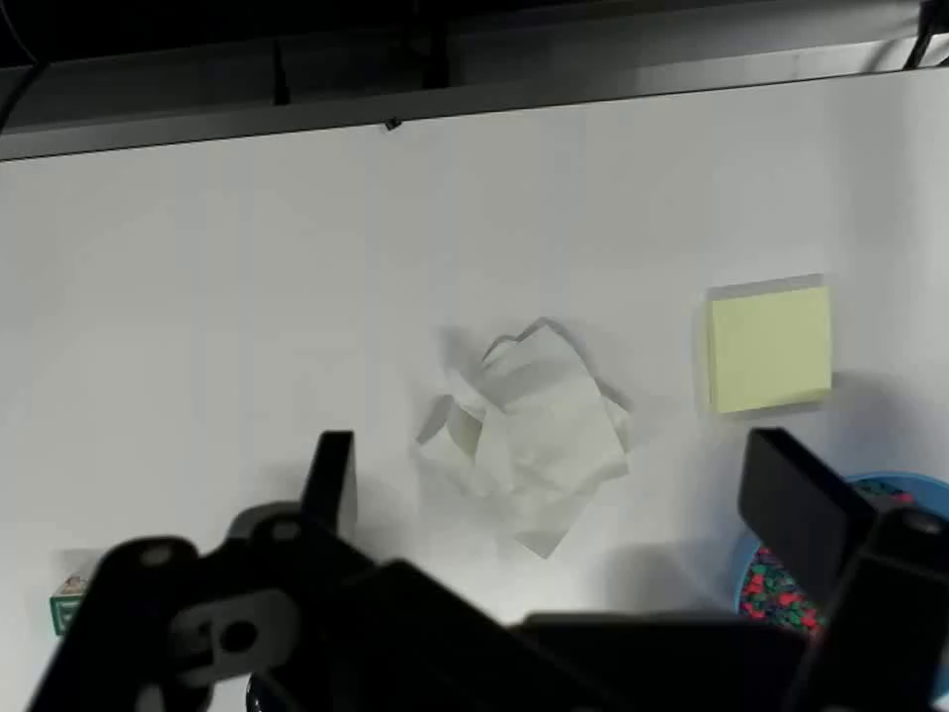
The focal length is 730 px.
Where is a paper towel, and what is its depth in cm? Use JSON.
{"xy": [546, 425], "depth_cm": 50.8}
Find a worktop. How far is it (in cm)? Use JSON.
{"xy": [176, 296], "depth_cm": 49.5}
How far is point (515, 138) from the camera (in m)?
0.472
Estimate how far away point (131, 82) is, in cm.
75.5
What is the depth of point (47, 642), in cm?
55.3
